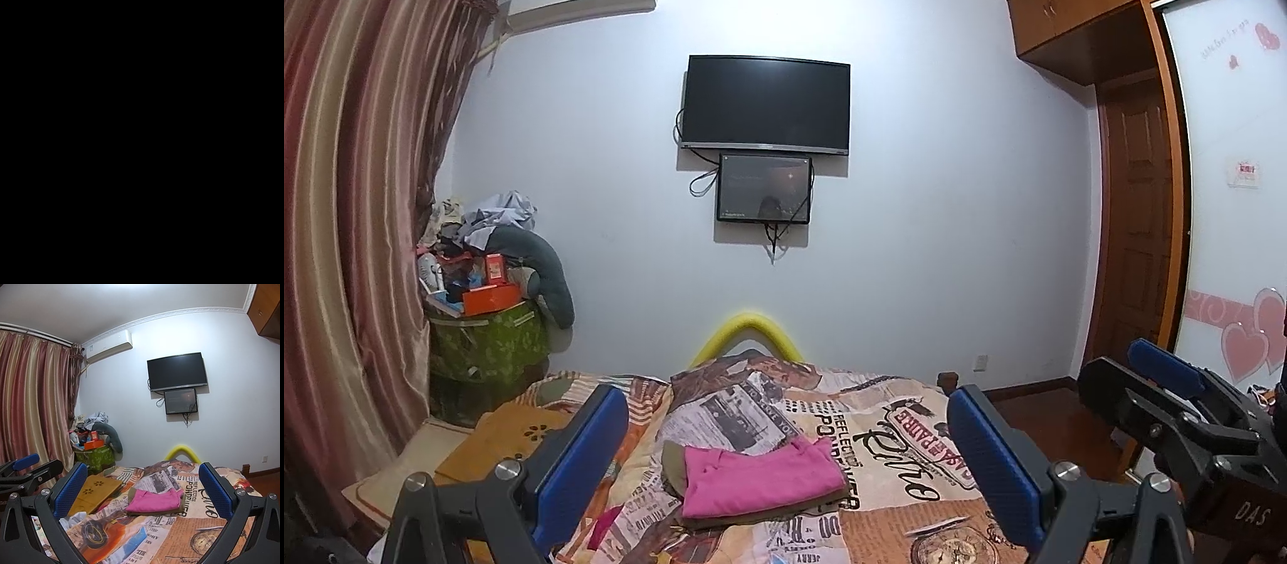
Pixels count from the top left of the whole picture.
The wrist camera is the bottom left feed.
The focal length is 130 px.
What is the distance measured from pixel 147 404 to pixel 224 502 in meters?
1.739

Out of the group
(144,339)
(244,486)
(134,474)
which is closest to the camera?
(244,486)

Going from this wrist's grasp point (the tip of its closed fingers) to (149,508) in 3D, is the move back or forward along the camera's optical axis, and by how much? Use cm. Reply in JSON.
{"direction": "forward", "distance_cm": 37.5}

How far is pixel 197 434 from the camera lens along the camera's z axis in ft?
5.105

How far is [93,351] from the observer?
190.6cm

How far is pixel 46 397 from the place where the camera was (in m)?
1.540

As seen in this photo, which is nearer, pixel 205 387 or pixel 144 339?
pixel 205 387

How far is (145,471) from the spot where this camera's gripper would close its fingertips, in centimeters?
91.6

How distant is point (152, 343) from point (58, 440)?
192.8 centimetres

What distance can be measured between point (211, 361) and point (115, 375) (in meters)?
1.408

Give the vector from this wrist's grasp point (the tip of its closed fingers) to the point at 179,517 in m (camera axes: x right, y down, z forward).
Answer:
(0.168, 0.361, 0.324)

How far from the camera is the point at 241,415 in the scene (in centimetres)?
131.2

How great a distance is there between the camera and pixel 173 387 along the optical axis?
155.6 centimetres

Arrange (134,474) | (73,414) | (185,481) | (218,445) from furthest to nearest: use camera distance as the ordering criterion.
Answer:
(73,414) → (218,445) → (134,474) → (185,481)

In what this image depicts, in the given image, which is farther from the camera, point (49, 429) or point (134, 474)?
point (49, 429)

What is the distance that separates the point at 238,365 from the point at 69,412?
2.629 meters

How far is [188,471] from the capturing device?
84.1 centimetres

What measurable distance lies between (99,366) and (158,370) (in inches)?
42.29

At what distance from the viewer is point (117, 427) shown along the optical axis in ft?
6.505

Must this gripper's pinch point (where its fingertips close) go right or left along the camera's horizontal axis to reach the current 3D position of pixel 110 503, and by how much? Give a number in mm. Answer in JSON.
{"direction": "left", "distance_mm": 152}

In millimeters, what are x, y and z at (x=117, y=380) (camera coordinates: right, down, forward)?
(-338, -660, 1923)

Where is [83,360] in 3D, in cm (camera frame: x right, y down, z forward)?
(-107.6, -122.2, 217.1)

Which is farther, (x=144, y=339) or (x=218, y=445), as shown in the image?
(x=144, y=339)

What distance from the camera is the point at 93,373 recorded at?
6.922ft

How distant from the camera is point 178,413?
1.581 meters

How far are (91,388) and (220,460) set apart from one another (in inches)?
89.77

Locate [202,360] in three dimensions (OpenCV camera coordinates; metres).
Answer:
(0.770, -0.798, 1.384)
